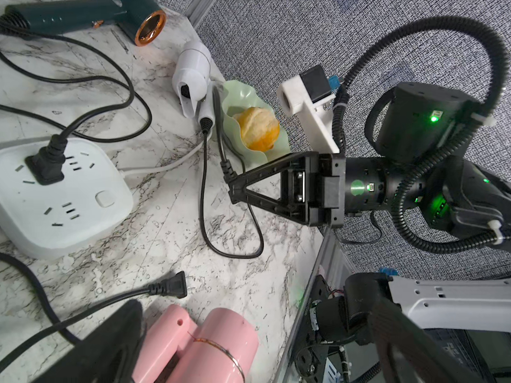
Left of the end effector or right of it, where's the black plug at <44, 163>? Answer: left
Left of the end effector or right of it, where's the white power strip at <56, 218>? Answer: left
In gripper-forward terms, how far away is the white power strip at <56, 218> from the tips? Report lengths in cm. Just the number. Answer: 10.2
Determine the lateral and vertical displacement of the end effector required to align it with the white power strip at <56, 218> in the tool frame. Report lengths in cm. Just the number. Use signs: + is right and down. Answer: (-16.9, 3.1)
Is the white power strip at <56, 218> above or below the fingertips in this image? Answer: above
